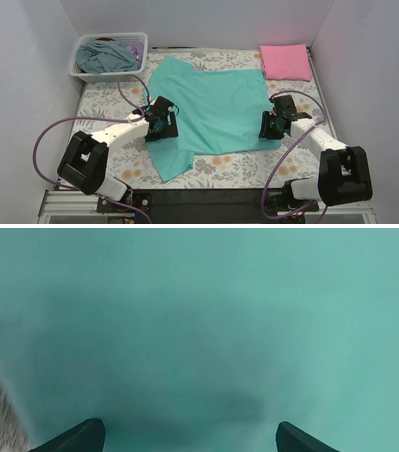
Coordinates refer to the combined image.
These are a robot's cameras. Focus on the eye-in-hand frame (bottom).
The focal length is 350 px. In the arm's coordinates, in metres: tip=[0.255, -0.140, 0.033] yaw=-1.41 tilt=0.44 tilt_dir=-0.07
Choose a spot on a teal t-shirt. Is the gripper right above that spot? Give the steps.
Teal t-shirt: at (224, 277)
Spot straight below the gripper: (183, 406)
Error right in the image ≈ 0.017 m
Error up in the image ≈ 0.059 m
Image right, in the arm's axes = (cos(yaw), sin(yaw)) = (cos(-1.41), sin(-1.41)) = (0.160, -0.987)
Image up, in the arm's axes = (-sin(yaw), cos(yaw)) = (0.987, 0.160)
Move = error right * image right + error up * image up = 0.017 * (0.160, -0.987) + 0.059 * (0.987, 0.160) = (0.061, -0.007) m
Goal = tip + move = (0.255, -0.140) + (0.061, -0.007) = (0.316, -0.147) m
Length of the move = sqrt(0.061^2 + (-0.007)^2) = 0.061 m
Lined up (within 0.02 m)? 0.061 >= 0.02, so no
